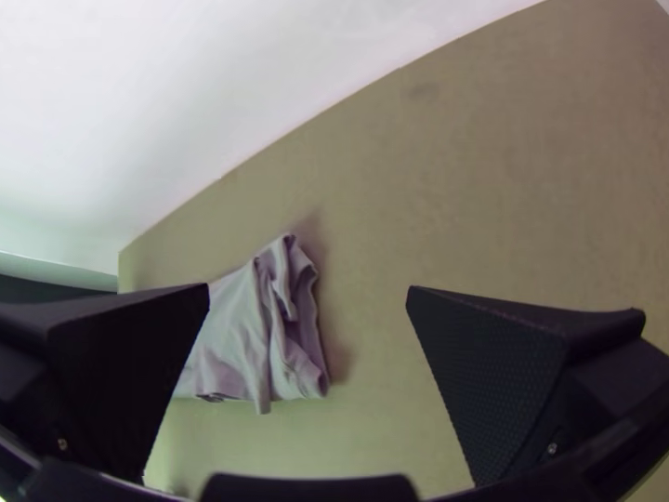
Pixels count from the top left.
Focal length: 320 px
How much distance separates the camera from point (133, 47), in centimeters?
23.1 centimeters
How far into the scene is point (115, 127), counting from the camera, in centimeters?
33.9 centimeters
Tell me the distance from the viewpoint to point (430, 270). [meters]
0.261 meters
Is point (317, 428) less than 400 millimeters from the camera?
yes
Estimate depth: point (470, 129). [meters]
0.245 meters
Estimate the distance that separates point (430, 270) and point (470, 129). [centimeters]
12.6 centimeters
